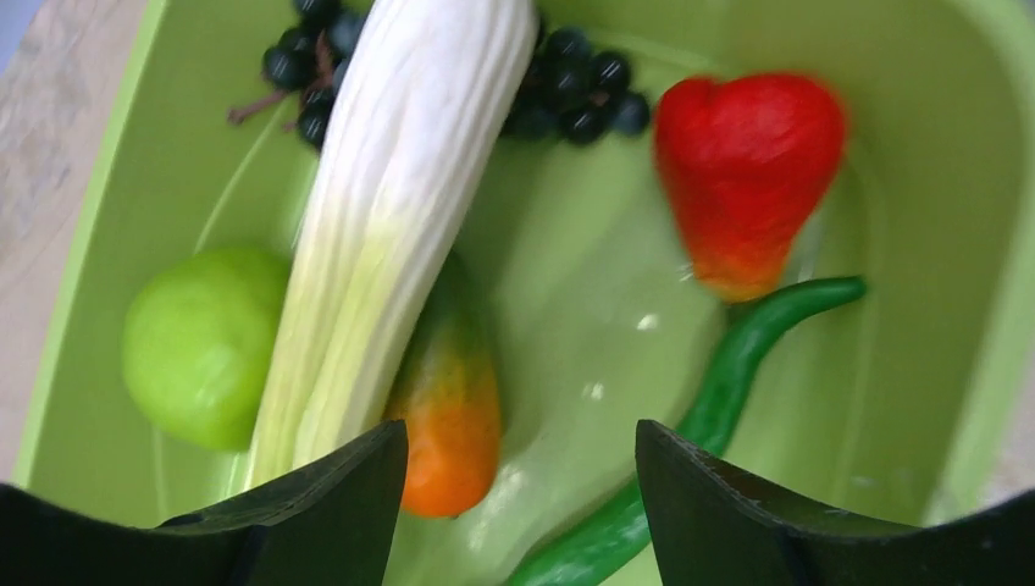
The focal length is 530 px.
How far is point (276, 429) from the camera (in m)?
0.161
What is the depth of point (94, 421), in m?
0.202
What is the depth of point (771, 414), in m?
0.191
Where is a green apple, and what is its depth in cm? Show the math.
Location: (203, 318)
Opposite edges: (176, 436), (218, 250)
Apparent span = √((218 − 176)² + (436 − 250)²) = 191 px
True span ≈ 7.0 cm
Depth = focal length × true span ÷ apparent span = 530 × 7.0 ÷ 191 = 19.4 cm
